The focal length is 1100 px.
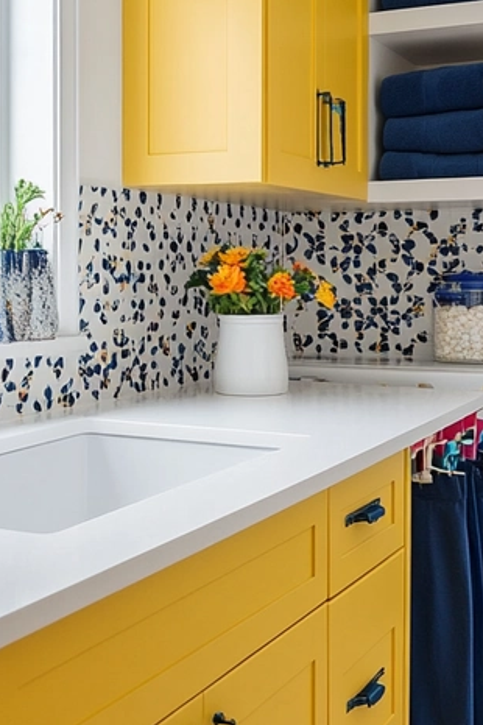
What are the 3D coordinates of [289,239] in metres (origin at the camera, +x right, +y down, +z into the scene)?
(0.14, -0.37, 3.29)

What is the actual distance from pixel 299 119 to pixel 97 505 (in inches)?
38.0

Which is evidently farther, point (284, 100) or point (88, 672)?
point (284, 100)

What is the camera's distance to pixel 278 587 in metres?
1.49

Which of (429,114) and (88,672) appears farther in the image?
(429,114)

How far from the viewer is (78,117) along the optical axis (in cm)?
215

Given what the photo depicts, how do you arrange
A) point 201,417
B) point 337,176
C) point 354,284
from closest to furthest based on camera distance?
point 201,417, point 337,176, point 354,284

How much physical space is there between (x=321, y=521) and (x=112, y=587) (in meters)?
0.62

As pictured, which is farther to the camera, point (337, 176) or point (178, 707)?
point (337, 176)

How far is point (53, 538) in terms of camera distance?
3.75 feet

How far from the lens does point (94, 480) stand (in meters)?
1.98

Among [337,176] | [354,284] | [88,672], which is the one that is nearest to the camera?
[88,672]

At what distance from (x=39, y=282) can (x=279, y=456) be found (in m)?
0.63

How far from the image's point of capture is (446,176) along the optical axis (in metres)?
2.76

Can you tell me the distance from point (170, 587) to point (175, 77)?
4.41ft

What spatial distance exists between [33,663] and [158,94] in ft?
5.02

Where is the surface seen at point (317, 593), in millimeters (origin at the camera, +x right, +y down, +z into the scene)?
(111, 335, 1633)

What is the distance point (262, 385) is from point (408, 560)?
20.6 inches

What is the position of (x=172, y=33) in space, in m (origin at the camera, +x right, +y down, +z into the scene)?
(-0.14, -0.68, 2.26)

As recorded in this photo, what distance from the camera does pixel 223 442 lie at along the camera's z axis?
188 centimetres

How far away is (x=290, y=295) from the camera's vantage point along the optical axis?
241 centimetres

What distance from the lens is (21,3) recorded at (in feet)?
6.94

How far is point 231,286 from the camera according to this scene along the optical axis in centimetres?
237
